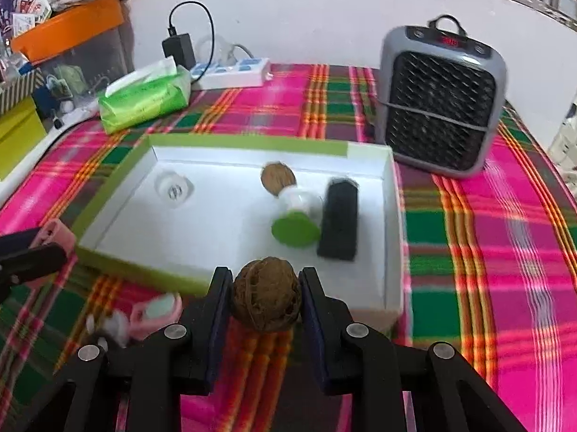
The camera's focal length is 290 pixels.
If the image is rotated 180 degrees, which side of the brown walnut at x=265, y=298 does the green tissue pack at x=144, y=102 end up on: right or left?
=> Right
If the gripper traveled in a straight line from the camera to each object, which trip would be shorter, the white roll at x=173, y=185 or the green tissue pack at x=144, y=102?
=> The white roll
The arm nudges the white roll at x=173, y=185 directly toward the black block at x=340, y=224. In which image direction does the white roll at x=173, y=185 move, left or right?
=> Right
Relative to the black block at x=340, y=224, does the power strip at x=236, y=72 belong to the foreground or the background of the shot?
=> The background
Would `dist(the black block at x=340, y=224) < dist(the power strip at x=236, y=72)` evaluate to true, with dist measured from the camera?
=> Yes
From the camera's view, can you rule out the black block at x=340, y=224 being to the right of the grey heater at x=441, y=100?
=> Yes
